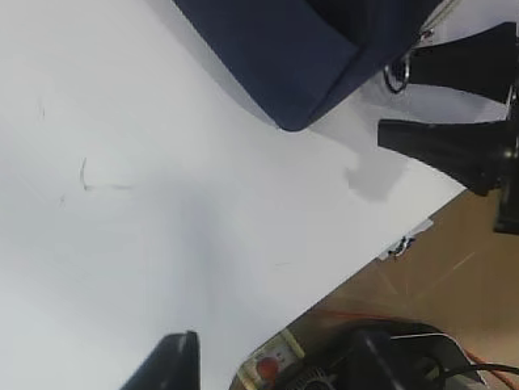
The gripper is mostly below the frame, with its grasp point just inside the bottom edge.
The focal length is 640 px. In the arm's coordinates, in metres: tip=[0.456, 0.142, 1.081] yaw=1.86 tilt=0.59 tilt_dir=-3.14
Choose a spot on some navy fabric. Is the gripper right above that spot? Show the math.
Navy fabric: pixel (309, 4)
Going straight down, the gripper lands at: (182, 351)
Gap right in the picture ≈ 0.052 m
Gap up in the picture ≈ 0.176 m
Picture right, in the arm's axes = (cos(yaw), sin(yaw)) = (cos(1.86), sin(1.86)) = (-0.285, 0.958)
Picture up, in the arm's axes = (-sin(yaw), cos(yaw)) = (-0.958, -0.285)
Move = gap right * picture right + gap up * picture up = 0.052 * (-0.285, 0.958) + 0.176 * (-0.958, -0.285) = (-0.183, 0.000) m
Target = tip + move = (0.456, 0.142) + (-0.183, 0.000) = (0.273, 0.142) m
Distance to move = sqrt((-0.183)^2 + 0.000^2) = 0.183 m
Lined up (within 0.02 m)? 0.183 >= 0.02, so no
